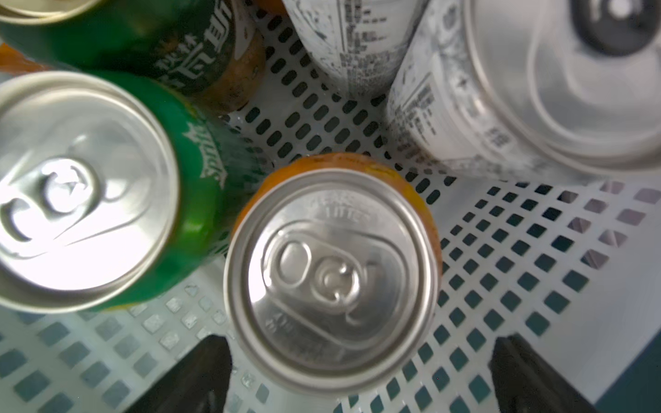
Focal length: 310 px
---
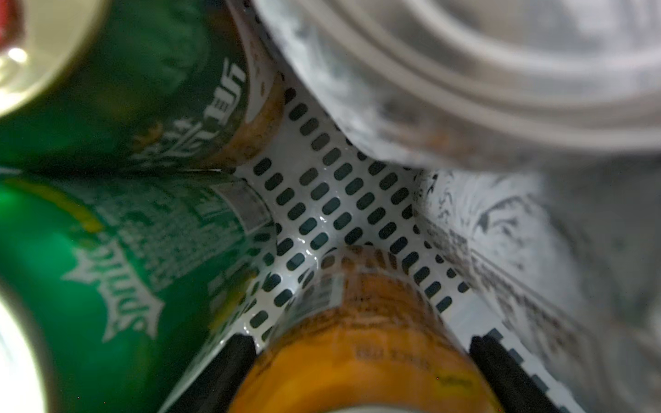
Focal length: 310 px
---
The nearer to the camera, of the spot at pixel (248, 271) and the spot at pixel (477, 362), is the spot at pixel (477, 362).
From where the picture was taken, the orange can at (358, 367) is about 6 cm away.
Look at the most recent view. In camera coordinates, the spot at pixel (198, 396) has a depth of 7 cm.
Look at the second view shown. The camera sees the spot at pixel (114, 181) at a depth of 8 cm.
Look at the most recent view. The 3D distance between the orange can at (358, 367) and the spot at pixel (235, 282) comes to 6 cm.
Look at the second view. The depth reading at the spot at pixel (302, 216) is 16 cm.
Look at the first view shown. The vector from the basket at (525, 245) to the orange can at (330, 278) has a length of 10 cm.
